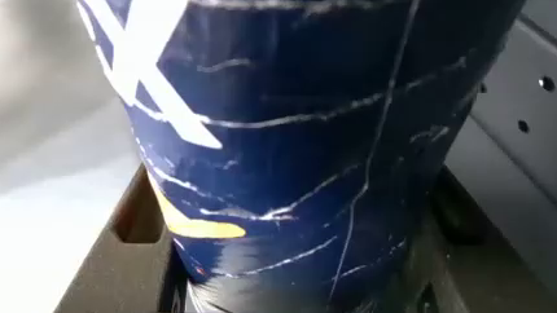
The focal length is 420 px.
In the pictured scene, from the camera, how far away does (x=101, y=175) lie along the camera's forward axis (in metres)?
0.20

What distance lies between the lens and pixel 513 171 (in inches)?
7.14

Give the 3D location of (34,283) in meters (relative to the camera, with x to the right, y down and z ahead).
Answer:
(-0.100, 0.052, 0.171)

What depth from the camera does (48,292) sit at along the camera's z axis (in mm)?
169

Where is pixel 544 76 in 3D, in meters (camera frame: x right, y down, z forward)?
(0.096, -0.029, 0.156)

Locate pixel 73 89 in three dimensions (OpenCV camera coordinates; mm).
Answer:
(-116, -38, 231)

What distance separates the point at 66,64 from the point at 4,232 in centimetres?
10.7

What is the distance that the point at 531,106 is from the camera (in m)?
0.17

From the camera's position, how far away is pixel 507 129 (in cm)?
18.2

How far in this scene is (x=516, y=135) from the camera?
0.584ft

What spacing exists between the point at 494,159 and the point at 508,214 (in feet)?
0.08

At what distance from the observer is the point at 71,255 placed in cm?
17.7

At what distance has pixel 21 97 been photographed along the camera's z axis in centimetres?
23.1

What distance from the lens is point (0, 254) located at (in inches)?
7.06

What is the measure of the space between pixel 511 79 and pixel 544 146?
29 millimetres
